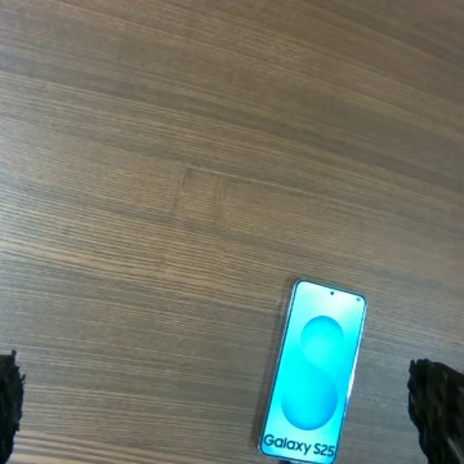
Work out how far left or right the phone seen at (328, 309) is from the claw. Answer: 90 mm right.
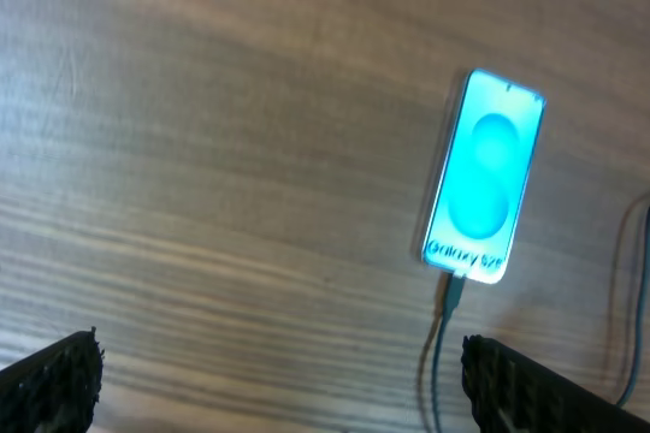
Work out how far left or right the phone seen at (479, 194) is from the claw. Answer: 140 mm right.
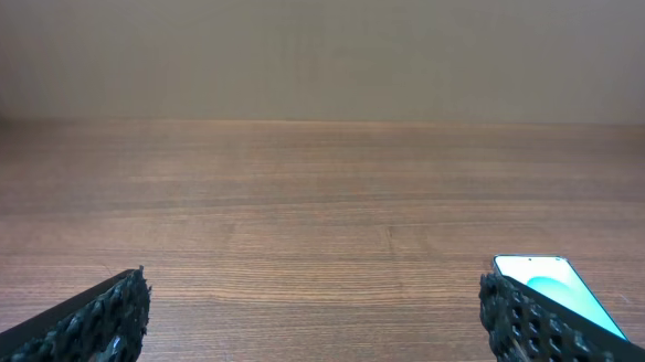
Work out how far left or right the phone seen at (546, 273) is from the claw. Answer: 203 mm right.
